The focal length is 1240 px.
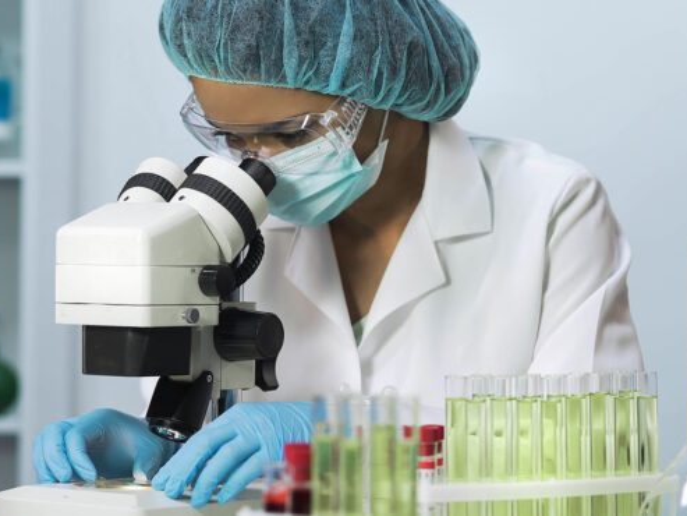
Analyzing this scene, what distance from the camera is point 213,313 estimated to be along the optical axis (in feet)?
4.32

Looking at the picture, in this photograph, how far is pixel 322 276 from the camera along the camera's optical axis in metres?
1.87

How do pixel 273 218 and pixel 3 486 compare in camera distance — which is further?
pixel 3 486

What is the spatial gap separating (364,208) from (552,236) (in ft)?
0.97

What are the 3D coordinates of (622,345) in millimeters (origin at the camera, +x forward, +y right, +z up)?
(1636, 369, -115)

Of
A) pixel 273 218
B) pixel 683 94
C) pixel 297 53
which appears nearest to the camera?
pixel 297 53

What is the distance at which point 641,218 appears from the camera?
2.69 metres

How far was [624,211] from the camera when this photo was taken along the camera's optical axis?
2687 mm

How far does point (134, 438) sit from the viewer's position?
1.49m

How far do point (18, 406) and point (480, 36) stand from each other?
134 cm

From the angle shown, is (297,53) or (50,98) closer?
(297,53)

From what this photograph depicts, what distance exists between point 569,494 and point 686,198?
1770mm

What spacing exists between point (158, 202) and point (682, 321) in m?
1.65

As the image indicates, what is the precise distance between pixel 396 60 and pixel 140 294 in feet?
2.04

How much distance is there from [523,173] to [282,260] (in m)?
0.40

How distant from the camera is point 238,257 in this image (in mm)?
1426

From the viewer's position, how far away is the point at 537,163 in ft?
6.22

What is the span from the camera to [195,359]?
1.33 metres

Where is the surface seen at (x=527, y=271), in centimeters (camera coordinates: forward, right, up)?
(178, 26, -2)

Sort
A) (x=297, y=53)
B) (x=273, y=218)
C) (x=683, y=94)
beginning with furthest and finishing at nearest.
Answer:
1. (x=683, y=94)
2. (x=273, y=218)
3. (x=297, y=53)

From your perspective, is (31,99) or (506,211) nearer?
(506,211)

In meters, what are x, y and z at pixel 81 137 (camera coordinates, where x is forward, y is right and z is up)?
(2.85, -0.60, 0.28)

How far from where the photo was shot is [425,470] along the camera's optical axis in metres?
0.99
